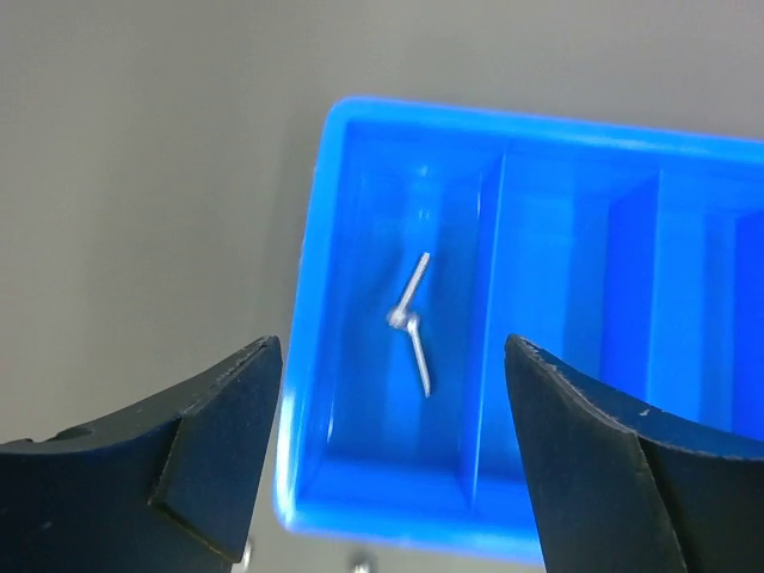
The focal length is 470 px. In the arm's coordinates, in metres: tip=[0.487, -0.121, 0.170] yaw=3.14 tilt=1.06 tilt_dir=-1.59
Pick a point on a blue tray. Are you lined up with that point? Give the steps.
Blue tray: at (605, 244)
Where the gripper would land, going straight down: (389, 361)
Offset right in the image ≈ 0.137 m
Offset up in the image ≈ 0.072 m
Image right, in the arm's axes = (cos(yaw), sin(yaw)) = (cos(3.14), sin(3.14)) = (-1.000, 0.002)
Image up, in the arm's axes = (-sin(yaw), cos(yaw)) = (-0.002, -1.000)
Move = offset right · image right + offset up · image up = 0.137 · (-1.000, 0.002) + 0.072 · (-0.002, -1.000) = (-0.137, -0.072) m
Target = tip + move = (0.487, -0.121) + (-0.137, -0.072) = (0.350, -0.193) m
Length of the move = √((-0.137)² + (-0.072)²) = 0.155 m
Lined up (within 0.02 m)? 0.155 ≥ 0.02, so no
